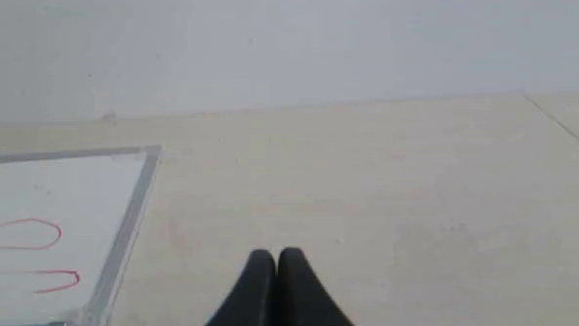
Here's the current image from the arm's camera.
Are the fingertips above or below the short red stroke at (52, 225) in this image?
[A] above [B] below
B

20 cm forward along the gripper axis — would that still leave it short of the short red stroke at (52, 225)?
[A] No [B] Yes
B

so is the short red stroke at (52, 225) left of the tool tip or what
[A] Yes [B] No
A

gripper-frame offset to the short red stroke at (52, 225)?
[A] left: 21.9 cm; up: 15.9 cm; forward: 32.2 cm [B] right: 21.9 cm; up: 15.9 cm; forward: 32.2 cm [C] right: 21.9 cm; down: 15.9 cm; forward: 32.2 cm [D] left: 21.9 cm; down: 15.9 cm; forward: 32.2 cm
D

